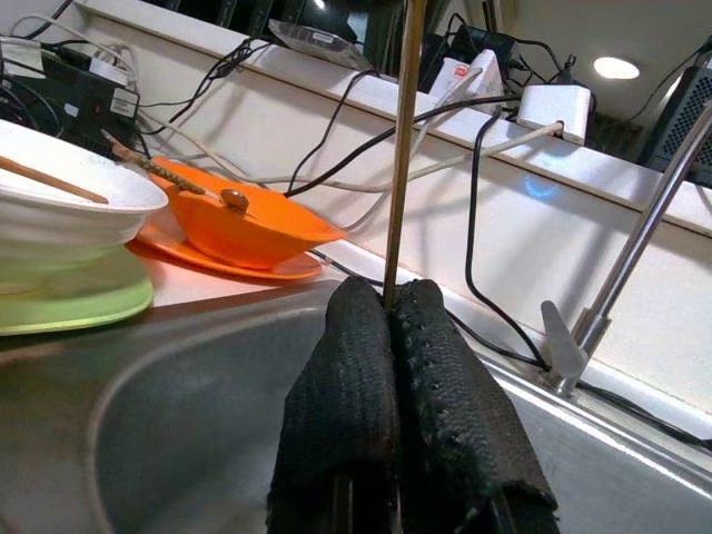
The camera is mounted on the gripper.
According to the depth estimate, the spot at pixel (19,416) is 158 millimetres from the camera.
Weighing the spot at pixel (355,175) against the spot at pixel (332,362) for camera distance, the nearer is the spot at pixel (332,362).
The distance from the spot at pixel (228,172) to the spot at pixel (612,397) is 550 millimetres.
